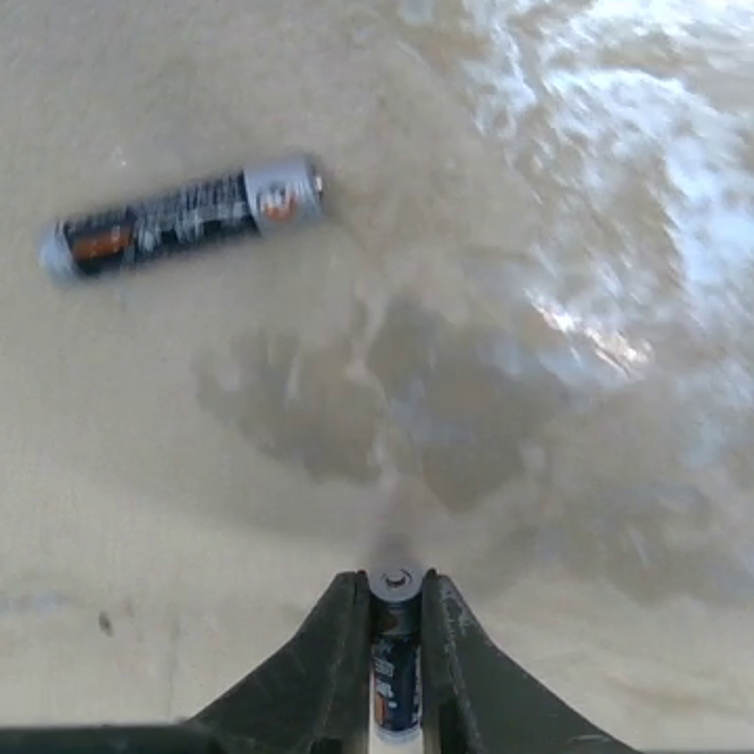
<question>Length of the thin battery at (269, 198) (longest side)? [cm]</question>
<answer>4.3 cm</answer>
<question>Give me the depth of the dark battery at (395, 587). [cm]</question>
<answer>14.6 cm</answer>
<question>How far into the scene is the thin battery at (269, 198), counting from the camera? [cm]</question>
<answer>11.6 cm</answer>
